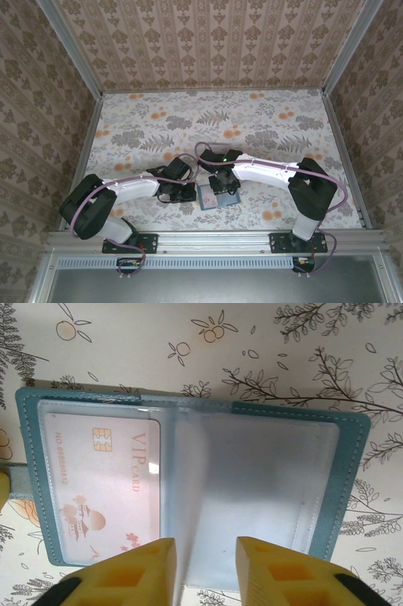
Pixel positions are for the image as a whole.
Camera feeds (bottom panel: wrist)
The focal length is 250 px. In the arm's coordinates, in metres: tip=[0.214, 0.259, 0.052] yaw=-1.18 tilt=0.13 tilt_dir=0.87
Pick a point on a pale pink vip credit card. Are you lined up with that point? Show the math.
Pale pink vip credit card: pixel (101, 493)
Spot straight below the gripper: (209, 500)
Error right in the picture ≈ -0.056 m
Error up in the picture ≈ 0.005 m
Picture right, in the arm's axes = (cos(yaw), sin(yaw)) = (cos(-1.18), sin(-1.18)) = (0.381, -0.925)
Picture up, in the arm's axes = (-sin(yaw), cos(yaw)) = (0.925, 0.381)
Move = error right × picture right + error up × picture up = -0.056 × (0.381, -0.925) + 0.005 × (0.925, 0.381) = (-0.017, 0.054) m
Target = tip + move = (0.214, 0.259) + (-0.017, 0.054) = (0.197, 0.313) m
Distance to move = √((-0.017)² + 0.054²) = 0.057 m
Lined up (within 0.02 m)? 0.057 ≥ 0.02, so no
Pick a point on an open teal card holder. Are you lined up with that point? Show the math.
Open teal card holder: pixel (349, 480)
Spot straight below the gripper: (209, 500)
Error right in the picture ≈ 0.071 m
Error up in the picture ≈ 0.011 m
Picture right, in the arm's axes = (cos(yaw), sin(yaw)) = (cos(-1.18), sin(-1.18)) = (0.381, -0.925)
Picture up, in the arm's axes = (-sin(yaw), cos(yaw)) = (0.925, 0.381)
Move = error right × picture right + error up × picture up = 0.071 × (0.381, -0.925) + 0.011 × (0.925, 0.381) = (0.037, -0.061) m
Target = tip + move = (0.214, 0.259) + (0.037, -0.061) = (0.251, 0.198) m
Distance to move = √(0.037² + (-0.061)²) = 0.071 m
Lined up (within 0.02 m)? 0.071 ≥ 0.02, so no
